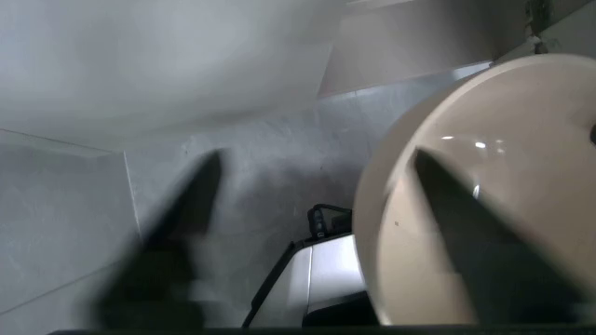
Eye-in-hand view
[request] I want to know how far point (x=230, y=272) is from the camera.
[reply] 678 millimeters.
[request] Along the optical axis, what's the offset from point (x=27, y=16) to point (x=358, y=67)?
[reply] 394 millimeters.
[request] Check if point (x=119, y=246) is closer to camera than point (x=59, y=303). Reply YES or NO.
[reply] NO.
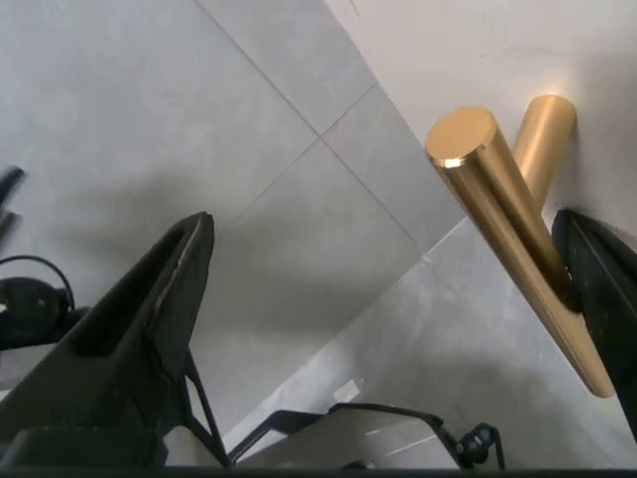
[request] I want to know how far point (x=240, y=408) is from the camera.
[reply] 1013 millimeters.
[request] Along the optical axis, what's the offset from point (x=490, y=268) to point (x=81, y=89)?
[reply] -301 millimeters.
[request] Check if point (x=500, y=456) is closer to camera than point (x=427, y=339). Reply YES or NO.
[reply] YES.
